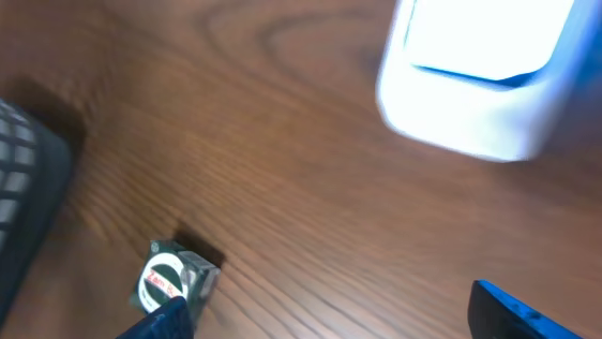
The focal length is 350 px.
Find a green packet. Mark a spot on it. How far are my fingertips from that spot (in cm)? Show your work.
Where the fingertips would meet: at (319, 319), depth ~ 9.5 cm
Green packet: at (177, 275), depth ~ 28.9 cm
Forward = object depth - fingertip depth = 28.9 - 9.5 = 19.4 cm
Right of the fingertips ~ -11.9 cm
Down from the fingertips ~ 3.5 cm
Straight-line distance = sqrt(forward**2 + right**2 + down**2) = sqrt(19.4**2 + (-11.9)**2 + 3.5**2) = 23.0 cm
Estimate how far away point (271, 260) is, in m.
0.285
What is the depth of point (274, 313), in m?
0.277
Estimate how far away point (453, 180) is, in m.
0.236
